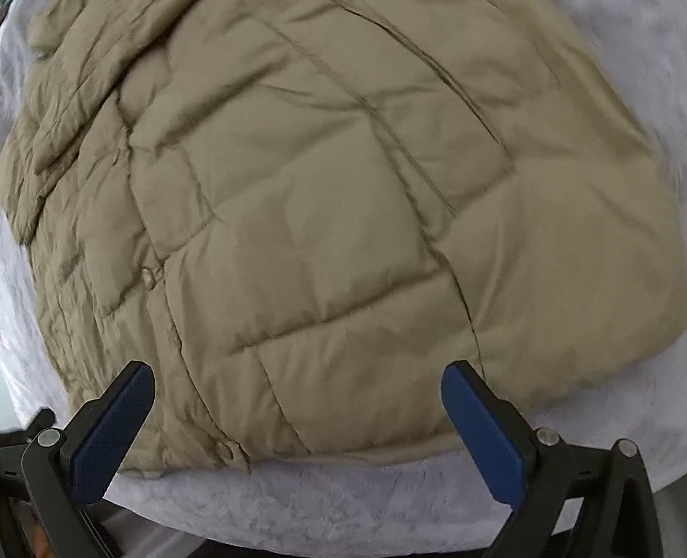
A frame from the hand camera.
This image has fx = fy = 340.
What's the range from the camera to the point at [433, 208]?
It's about 13.4 centimeters away.
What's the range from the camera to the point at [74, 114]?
It's about 20.9 centimeters away.
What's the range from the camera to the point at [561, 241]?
It's about 11.3 centimeters away.
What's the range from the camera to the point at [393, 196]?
It's about 13.5 centimeters away.
